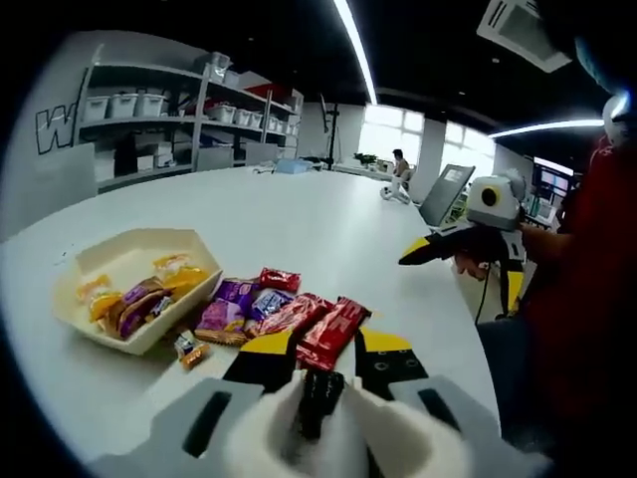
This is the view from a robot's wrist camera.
the white desk at (299, 229) z-depth (m): 0.387
camera range to pixel (204, 371) (m): 0.109
pixel (369, 189) depth (from camera) (m): 1.055
lens-to-pixel (215, 187) distance (m): 0.669
the red bar at (331, 333) vs pixel (445, 300) nearer camera: red bar at (331, 333)
